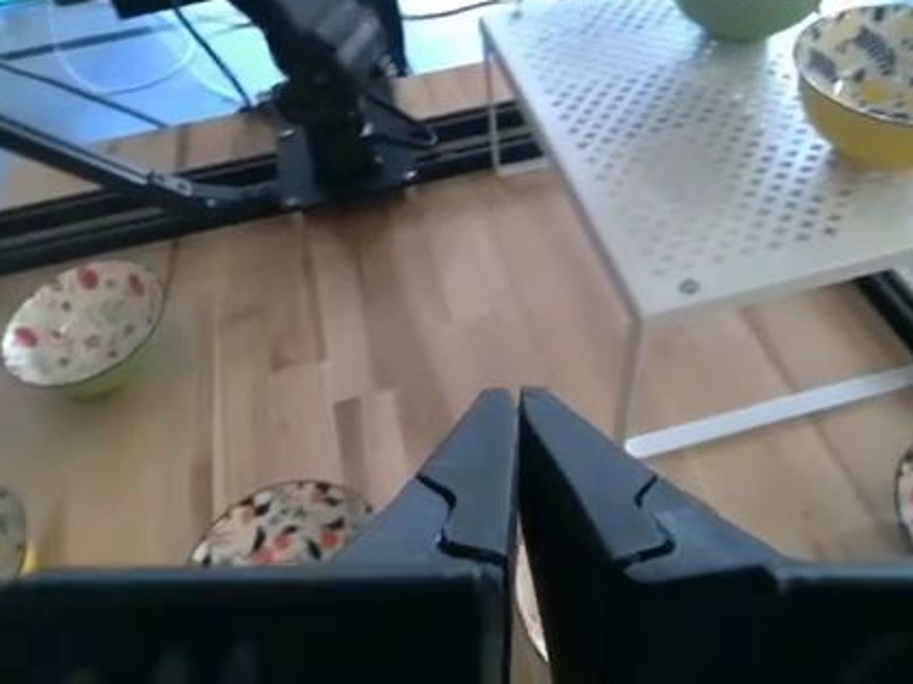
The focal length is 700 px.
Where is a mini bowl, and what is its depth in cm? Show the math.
Position in the image: (83, 325)
Edges: (55, 389), (109, 261)
Apparent size = √((109 − 55)² + (389 − 261)²) = 139 px
True size ≈ 10.6 cm
Distance from the camera = focal length × true size ÷ apparent size = 700 × 10.6 ÷ 139 = 53.4 cm
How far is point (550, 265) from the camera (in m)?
0.586
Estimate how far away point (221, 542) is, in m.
0.402
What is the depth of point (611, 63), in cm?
49.4
